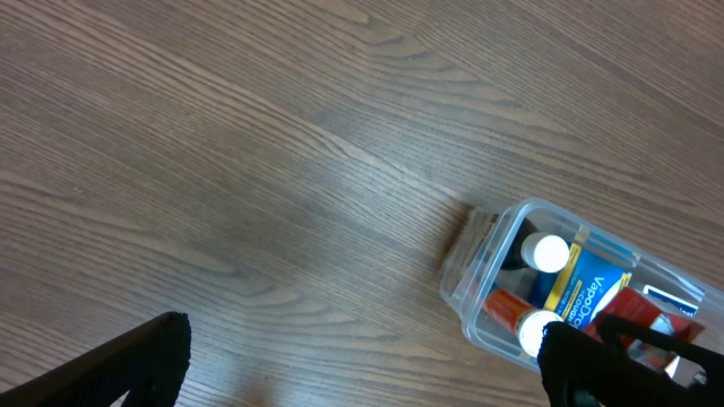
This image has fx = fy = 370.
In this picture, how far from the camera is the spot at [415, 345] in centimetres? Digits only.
39.2
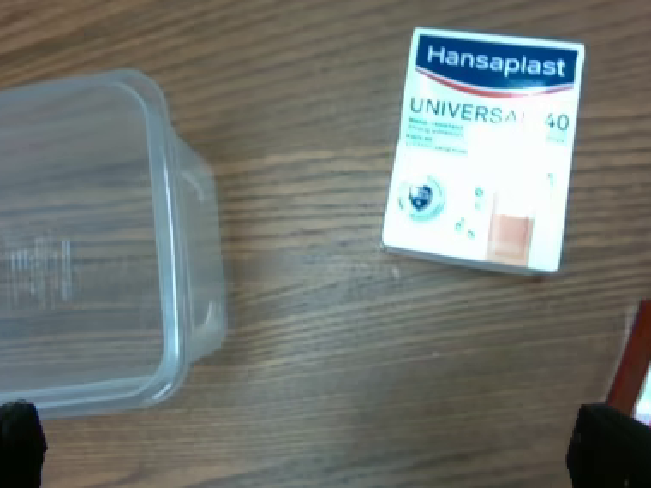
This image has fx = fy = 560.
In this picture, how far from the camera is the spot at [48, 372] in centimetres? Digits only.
31.1
